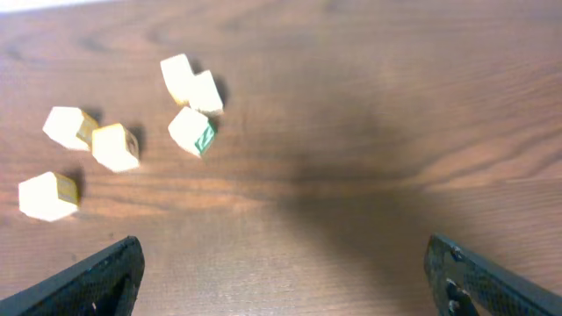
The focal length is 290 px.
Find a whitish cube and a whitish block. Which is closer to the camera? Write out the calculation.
Whitish cube: pixel (176, 68), depth ≈ 31.0 cm
Whitish block: pixel (47, 191), depth ≈ 26.2 cm
Compare the depths: 26.2 < 31.0
Answer: whitish block
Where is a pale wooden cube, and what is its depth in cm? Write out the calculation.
Pixel: (68, 126)
Edges: (62, 145), (80, 109)
Apparent size = √((80 - 62)² + (145 - 109)²) = 40 px
Real size ≈ 4.1 cm
Distance from the camera = focal length · real size / apparent size = 290 · 4.1 / 40 = 29.7 cm
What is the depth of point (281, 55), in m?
0.347
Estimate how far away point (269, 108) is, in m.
0.317
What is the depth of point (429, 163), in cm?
27.8
